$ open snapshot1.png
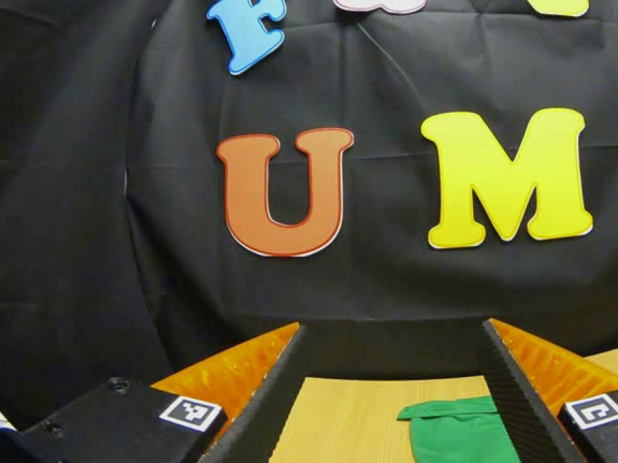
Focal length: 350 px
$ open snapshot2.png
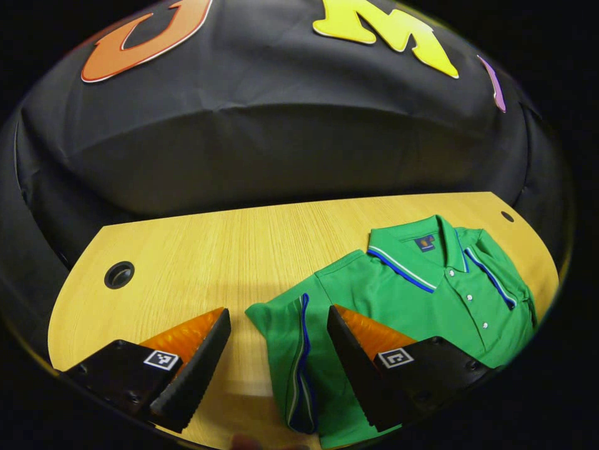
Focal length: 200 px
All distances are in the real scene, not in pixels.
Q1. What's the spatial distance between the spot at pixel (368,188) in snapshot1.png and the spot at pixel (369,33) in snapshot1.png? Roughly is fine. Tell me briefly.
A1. roughly 385 mm

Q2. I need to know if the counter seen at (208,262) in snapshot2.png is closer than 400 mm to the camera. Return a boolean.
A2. True

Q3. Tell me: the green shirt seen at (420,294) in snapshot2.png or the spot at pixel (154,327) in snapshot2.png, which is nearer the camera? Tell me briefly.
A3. The spot at pixel (154,327) in snapshot2.png is in front.

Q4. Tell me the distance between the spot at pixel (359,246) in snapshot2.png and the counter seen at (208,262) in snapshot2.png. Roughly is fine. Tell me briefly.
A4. Close to 185 mm.

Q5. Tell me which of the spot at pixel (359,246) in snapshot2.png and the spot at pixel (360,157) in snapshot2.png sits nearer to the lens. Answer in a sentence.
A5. The closer one is the spot at pixel (359,246) in snapshot2.png.

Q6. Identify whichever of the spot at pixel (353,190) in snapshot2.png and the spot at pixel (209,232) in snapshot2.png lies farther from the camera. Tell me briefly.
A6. I'd go with the spot at pixel (353,190) in snapshot2.png.

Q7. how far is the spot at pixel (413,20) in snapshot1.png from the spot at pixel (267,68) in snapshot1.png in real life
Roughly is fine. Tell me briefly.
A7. I get 351 mm.

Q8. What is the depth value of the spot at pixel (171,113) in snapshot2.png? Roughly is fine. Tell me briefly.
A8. About 189 mm.

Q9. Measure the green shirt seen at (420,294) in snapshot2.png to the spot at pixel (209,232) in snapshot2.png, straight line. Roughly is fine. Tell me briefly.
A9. Close to 279 mm.

